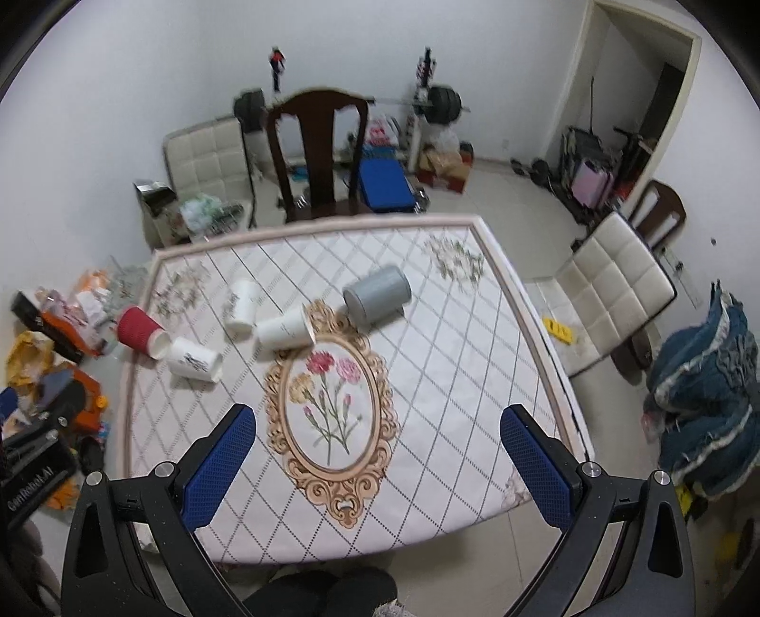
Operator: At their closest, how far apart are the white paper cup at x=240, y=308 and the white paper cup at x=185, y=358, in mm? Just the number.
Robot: 54
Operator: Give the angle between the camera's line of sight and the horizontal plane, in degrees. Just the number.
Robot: 55
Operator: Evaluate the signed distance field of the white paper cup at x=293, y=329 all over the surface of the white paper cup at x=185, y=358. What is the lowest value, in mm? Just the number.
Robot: 76
